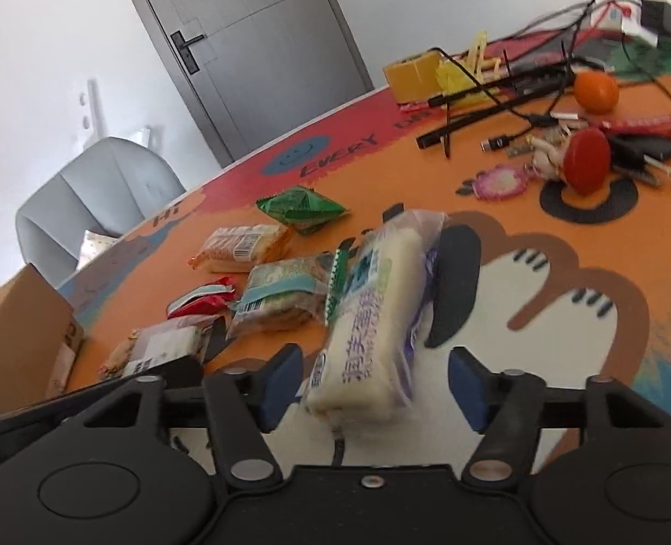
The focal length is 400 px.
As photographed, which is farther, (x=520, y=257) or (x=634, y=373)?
(x=520, y=257)

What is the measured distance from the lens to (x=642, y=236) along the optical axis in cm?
17.3

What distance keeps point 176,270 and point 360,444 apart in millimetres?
294

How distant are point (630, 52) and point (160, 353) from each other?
0.592 m

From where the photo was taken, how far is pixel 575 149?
20.0cm

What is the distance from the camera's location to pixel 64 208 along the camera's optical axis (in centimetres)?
88.3

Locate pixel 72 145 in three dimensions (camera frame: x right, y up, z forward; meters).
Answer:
(-1.343, 0.611, 1.659)

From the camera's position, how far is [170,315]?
28.9 centimetres

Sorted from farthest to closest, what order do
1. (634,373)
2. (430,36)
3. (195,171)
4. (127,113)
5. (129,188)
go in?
(195,171)
(127,113)
(430,36)
(129,188)
(634,373)

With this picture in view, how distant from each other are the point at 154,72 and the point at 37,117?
0.678m

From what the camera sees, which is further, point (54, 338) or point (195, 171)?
point (195, 171)

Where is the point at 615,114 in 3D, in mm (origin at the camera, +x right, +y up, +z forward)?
(239, 136, 269)

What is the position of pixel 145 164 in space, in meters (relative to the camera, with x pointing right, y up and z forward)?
(-0.503, 0.273, 0.953)

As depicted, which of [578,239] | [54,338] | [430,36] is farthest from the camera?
[430,36]

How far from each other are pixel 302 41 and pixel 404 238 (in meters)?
1.944

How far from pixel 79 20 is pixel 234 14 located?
0.795 m

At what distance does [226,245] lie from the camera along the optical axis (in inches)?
12.53

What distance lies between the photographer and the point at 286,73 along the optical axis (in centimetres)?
181.1

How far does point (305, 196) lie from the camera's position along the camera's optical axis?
305 millimetres

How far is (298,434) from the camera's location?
0.184 m

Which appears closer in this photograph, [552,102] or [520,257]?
[520,257]

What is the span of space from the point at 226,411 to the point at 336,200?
0.289 metres

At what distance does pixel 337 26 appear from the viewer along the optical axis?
68.96 inches
